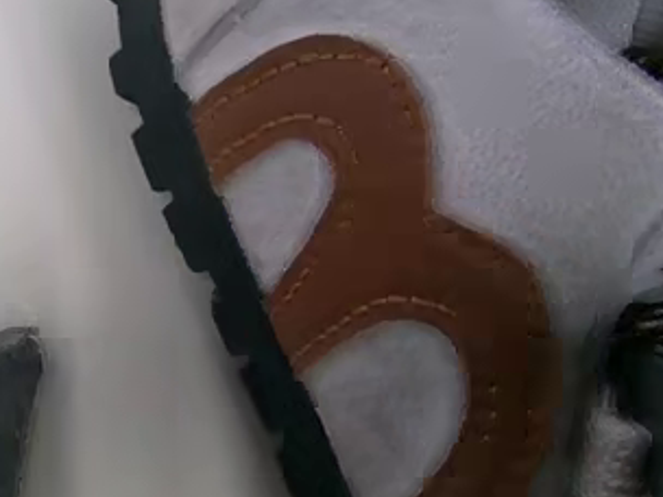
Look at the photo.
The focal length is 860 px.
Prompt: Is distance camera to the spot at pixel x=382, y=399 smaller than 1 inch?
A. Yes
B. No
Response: B.

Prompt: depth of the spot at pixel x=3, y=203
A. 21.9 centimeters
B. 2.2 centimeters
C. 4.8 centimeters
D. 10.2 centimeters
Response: D.

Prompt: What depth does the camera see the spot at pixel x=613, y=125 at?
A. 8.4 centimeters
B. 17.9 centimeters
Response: A.

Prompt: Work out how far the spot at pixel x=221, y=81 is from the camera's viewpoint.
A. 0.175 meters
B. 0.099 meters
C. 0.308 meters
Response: B.

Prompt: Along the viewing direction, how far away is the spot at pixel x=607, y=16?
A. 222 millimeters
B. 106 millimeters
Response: B.

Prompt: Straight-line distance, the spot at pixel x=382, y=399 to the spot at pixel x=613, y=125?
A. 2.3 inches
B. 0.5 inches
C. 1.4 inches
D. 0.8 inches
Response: C.

